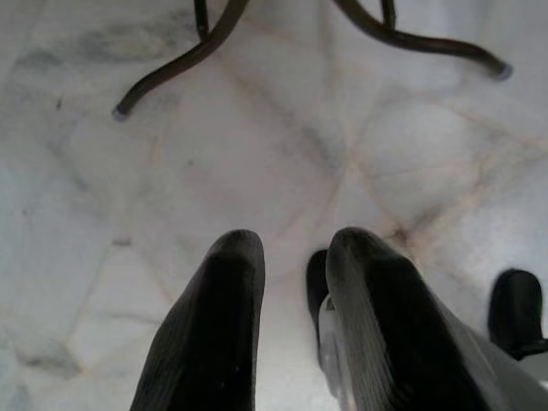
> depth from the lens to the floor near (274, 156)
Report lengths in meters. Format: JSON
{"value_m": 0.653}
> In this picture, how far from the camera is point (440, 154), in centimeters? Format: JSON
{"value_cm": 63.0}
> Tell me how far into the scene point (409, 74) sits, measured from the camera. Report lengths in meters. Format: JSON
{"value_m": 0.645}
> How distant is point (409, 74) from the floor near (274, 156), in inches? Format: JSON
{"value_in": 9.8}
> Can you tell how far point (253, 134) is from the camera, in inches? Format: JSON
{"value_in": 26.0}
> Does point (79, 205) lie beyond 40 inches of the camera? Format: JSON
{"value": false}
